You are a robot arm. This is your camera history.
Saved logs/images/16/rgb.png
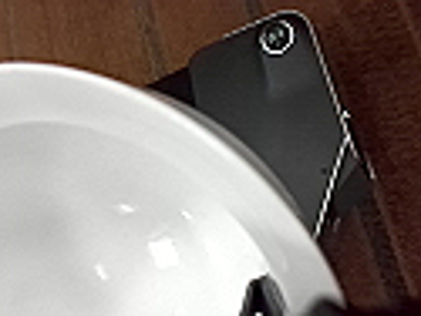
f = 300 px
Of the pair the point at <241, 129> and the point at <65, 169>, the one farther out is the point at <241, 129>.
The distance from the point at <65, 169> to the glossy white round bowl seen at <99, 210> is 0.026m.
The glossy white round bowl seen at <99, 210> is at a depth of 0.162m.
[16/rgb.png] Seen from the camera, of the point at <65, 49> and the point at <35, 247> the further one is the point at <65, 49>.
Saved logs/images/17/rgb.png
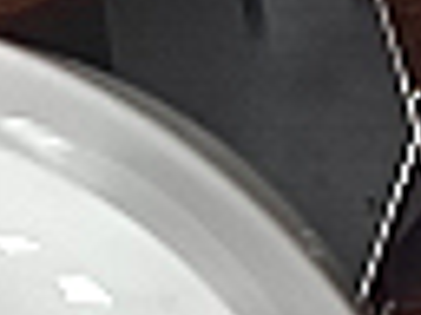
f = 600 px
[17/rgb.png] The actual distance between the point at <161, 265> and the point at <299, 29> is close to 0.346m.
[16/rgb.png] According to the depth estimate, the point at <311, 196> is 0.412m from the camera.
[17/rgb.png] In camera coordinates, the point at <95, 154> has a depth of 0.127m.
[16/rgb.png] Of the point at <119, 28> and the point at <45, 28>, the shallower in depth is the point at <119, 28>.
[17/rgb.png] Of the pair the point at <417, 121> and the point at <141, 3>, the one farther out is the point at <141, 3>.
